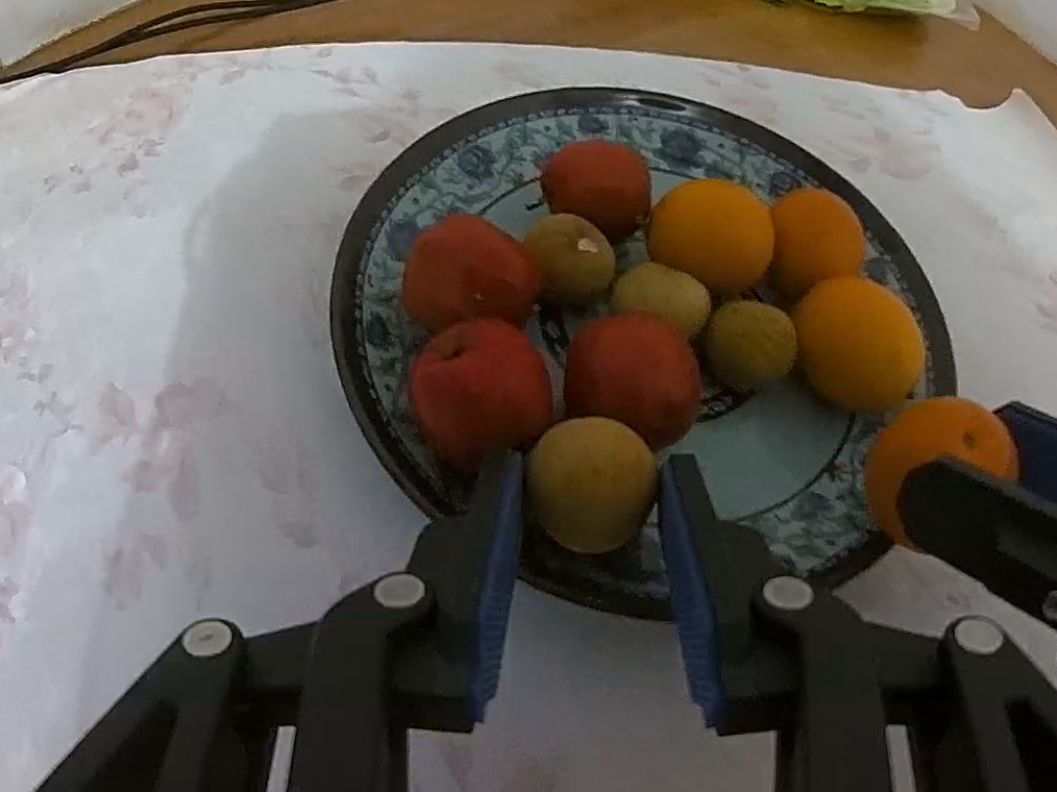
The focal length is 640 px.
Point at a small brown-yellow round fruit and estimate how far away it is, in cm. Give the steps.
Location: (590, 476)
Edges: (592, 417), (592, 553)
Span in pixels = 553 − 417 = 136 px
Physical span ≈ 2.6 cm
Distance from the camera = focal length × physical span / span in pixels = 640 × 2.6 / 136 = 12.2 cm
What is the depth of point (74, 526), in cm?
11.4
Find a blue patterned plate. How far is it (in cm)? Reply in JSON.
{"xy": [781, 458], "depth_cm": 15.6}
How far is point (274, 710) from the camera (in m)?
0.06
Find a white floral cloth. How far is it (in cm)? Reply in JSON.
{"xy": [87, 434], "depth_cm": 12.9}
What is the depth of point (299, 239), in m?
0.18
